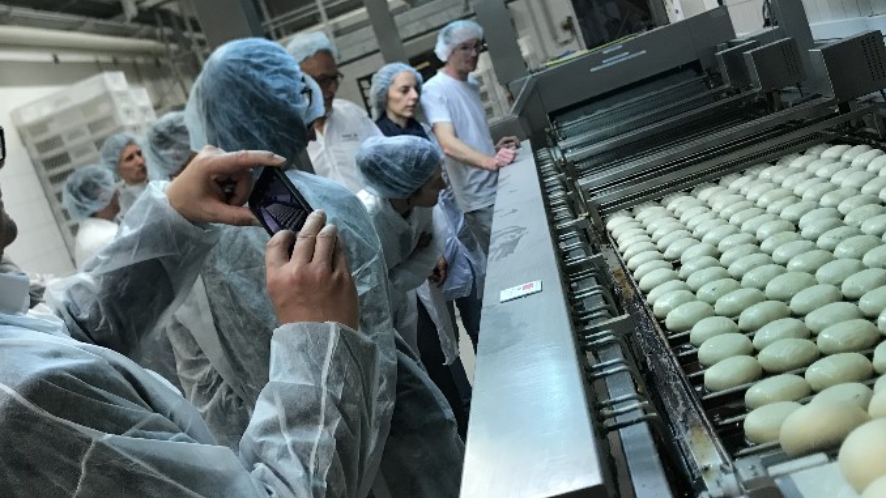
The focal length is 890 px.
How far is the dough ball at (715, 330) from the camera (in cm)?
171.5
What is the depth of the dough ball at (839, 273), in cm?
176.3
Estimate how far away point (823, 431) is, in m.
1.179
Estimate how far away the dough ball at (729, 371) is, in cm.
150.3
